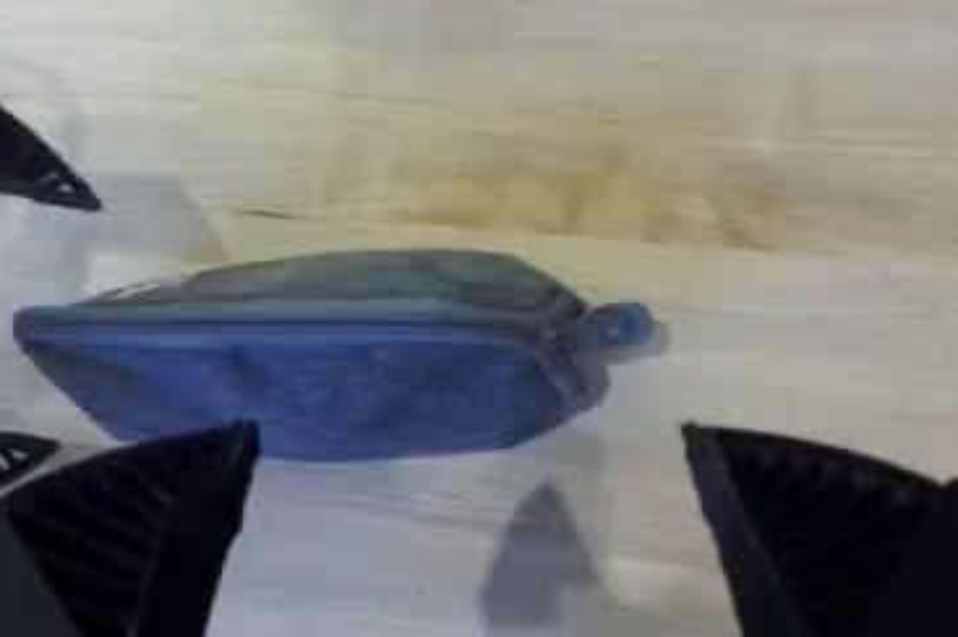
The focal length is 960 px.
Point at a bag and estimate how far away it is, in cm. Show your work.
Location: (322, 377)
Edges: (38, 367), (644, 346)
Apparent span = √((644 - 38)² + (367 - 346)²) = 606 px
True span ≈ 24.9 cm
Distance = focal length × true span / apparent span = 960 × 24.9 / 606 = 39.4 cm
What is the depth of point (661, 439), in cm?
40.4
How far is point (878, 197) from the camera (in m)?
0.406
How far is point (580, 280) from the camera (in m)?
0.427
